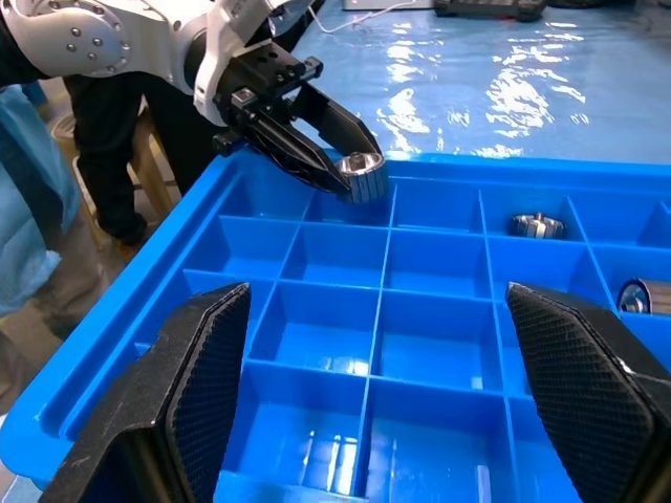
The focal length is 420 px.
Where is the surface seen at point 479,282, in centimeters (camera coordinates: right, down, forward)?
(8.5, 1.7, 23.3)

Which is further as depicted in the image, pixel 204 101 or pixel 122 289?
pixel 204 101

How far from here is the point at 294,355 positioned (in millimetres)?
218

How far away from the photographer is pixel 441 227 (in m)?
0.29

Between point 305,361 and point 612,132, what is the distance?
406 millimetres

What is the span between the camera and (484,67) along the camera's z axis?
57.8 cm

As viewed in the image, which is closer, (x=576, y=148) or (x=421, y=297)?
(x=421, y=297)

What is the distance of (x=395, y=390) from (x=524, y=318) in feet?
0.30

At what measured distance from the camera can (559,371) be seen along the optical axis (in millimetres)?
79

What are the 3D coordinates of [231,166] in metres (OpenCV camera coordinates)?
(-0.068, -0.059, 0.283)

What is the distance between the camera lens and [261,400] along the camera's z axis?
0.20 m

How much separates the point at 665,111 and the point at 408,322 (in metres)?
0.44

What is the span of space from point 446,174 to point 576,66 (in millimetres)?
449

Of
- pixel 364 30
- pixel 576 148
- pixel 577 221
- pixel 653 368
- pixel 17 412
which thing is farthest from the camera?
pixel 364 30

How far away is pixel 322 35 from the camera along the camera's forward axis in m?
0.74

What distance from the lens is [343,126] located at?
27.2 centimetres

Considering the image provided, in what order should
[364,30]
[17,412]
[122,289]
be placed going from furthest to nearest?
[364,30] > [122,289] > [17,412]

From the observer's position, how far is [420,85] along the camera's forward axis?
540 millimetres

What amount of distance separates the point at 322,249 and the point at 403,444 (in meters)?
0.12

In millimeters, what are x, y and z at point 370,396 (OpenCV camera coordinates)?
(17, 62, 175)

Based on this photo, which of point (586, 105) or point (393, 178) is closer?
point (393, 178)

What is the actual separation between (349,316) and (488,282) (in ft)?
0.25

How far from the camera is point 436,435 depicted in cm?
18.3
